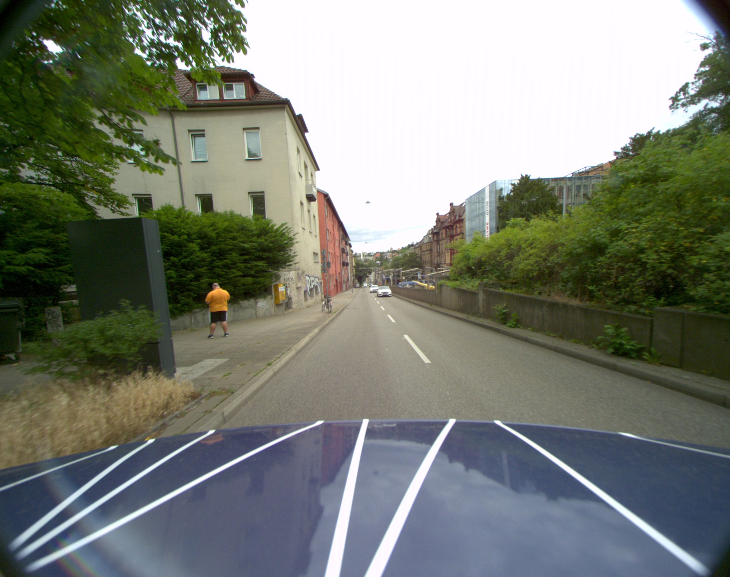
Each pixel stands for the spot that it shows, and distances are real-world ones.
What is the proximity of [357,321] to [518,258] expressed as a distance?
23.6 ft

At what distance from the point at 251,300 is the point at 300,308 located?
4.84 meters

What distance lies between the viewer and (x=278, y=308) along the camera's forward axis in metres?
13.6

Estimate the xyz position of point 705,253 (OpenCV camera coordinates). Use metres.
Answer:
(5.09, -0.56, 3.85)

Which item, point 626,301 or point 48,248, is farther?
point 48,248

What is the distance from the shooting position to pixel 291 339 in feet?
26.0

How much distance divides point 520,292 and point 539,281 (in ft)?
6.42

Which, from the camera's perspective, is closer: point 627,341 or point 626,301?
point 627,341

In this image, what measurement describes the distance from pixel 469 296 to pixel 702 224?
7.21 metres

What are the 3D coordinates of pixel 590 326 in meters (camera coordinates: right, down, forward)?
(4.59, 0.71, 5.26)

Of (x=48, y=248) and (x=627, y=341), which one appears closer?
(x=627, y=341)

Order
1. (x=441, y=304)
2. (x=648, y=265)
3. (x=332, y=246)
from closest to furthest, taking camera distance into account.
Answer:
(x=648, y=265), (x=441, y=304), (x=332, y=246)

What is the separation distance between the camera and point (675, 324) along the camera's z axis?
378cm

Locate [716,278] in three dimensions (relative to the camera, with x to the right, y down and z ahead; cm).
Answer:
(549, -20, 402)

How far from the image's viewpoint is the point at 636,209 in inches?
232

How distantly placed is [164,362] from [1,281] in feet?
17.5

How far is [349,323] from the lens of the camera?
1170cm

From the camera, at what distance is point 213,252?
29.6ft

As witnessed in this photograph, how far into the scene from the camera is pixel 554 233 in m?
7.43

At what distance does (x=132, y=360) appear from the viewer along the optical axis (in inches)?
106

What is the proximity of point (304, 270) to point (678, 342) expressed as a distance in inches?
656

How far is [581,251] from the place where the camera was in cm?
550

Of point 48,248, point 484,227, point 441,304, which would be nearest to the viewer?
point 48,248
